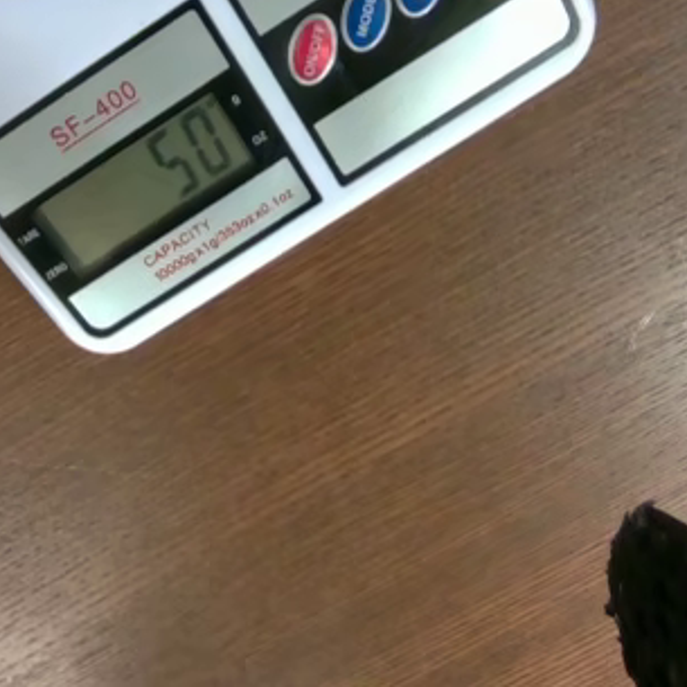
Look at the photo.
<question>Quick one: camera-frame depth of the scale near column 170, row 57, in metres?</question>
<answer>It's 0.166 m away.</answer>
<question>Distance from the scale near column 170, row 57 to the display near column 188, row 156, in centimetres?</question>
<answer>2.3 cm</answer>
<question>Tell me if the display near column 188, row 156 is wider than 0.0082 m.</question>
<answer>Yep</answer>
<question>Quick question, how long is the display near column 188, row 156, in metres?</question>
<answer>close to 0.051 m</answer>
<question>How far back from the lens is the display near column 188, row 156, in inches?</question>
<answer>Depth: 6.9 in.</answer>
